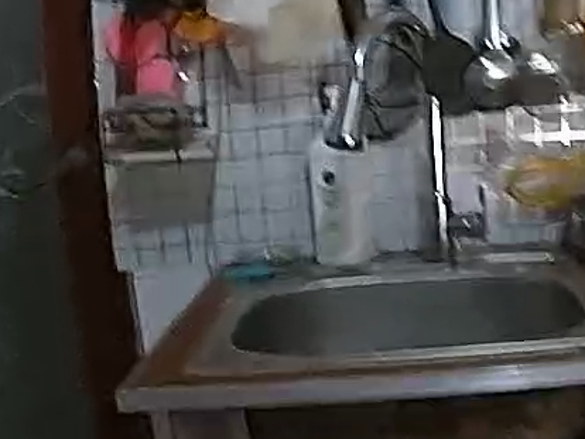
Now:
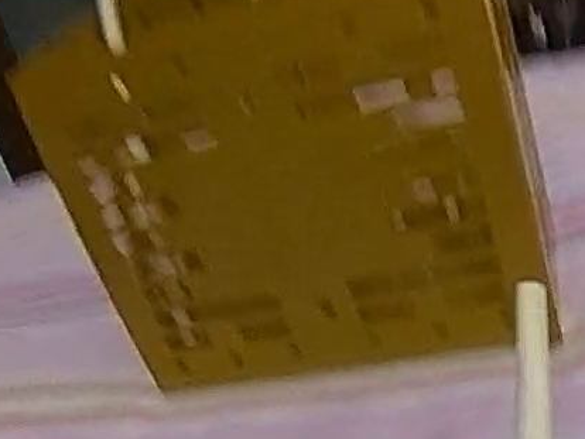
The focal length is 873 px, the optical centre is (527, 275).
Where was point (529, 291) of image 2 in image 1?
out of view
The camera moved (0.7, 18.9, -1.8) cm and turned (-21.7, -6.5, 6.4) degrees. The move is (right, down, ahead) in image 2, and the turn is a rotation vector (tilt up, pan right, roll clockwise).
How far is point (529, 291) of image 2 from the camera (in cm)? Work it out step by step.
Same point in image 1: out of view, so can't triangulate
Estimated depth ≈ 14.9 cm
